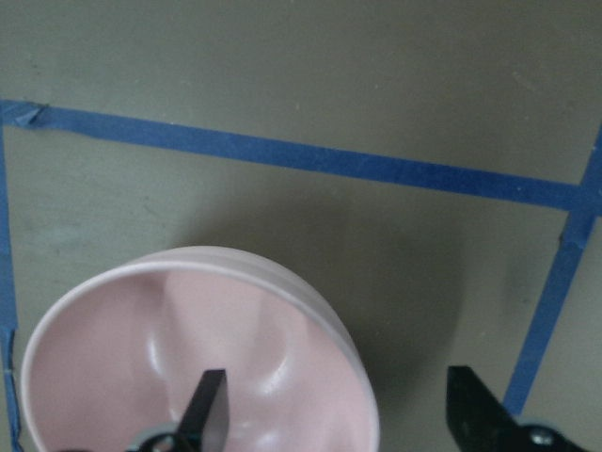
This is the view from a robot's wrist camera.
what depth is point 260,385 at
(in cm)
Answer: About 19.8 centimeters from the camera.
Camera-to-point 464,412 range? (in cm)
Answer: Depth: 13.4 centimeters.
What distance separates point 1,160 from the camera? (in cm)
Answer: About 17.8 centimeters from the camera.
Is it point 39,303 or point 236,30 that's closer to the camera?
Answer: Point 236,30 is nearer.
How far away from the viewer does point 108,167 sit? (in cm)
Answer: Around 17.5 centimeters.
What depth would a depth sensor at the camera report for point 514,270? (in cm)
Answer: I'd say 17.5 centimeters.
